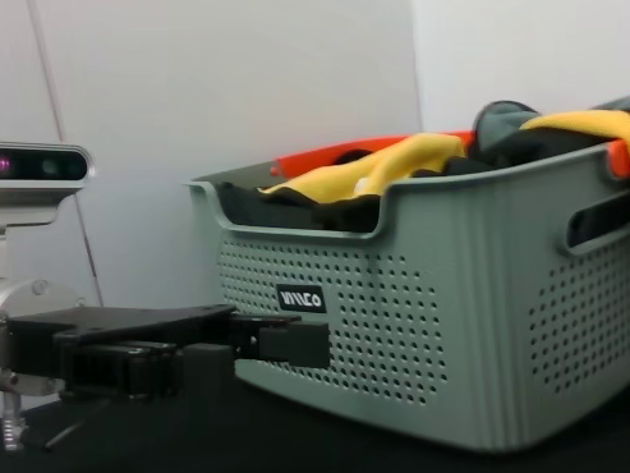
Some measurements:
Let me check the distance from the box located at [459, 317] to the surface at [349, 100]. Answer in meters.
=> distance from the box located at [459, 317] to the surface at [349, 100] is roughly 0.436m
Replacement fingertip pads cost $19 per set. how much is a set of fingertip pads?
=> A set costs $19.
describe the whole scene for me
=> A perforated grey-green basket holds a pile of black, yellow, orange and grey fabric. Black and silver robot hardware comes in from the left. The surface underneath is dark and the background is plain and pale.
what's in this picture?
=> A grey-green plastic basket full of colourful fabric items sits on a dark surface, with part of a robot arm on the left.
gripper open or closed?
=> Can't tell from this view
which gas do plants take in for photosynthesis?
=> Plants take in carbon dioxide for photosynthesis.
